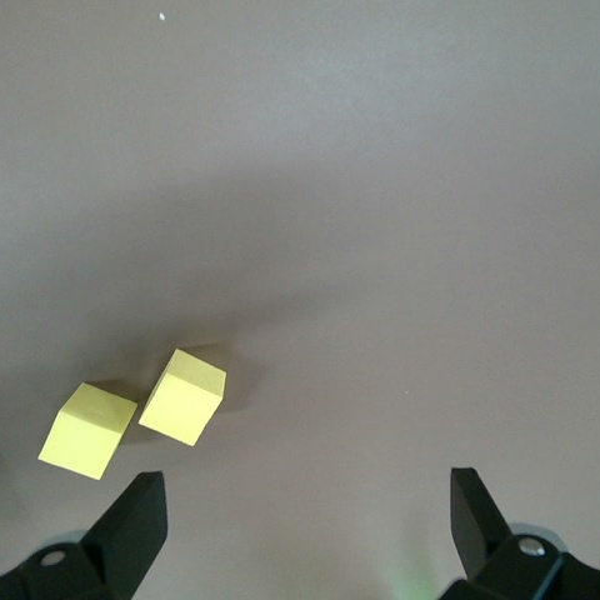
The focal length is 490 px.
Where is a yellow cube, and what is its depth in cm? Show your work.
Pixel: (89, 428)
Edge pixels: (57, 416), (117, 446)
Size in the image = sqrt((117 - 57)^2 + (446 - 416)^2) = 67 px
True size ≈ 6.2 cm
Depth = focal length * true size / size in the image = 490 * 6.2 / 67 = 45.3 cm
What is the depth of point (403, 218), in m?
0.505
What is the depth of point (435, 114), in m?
0.477
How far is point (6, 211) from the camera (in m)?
0.456
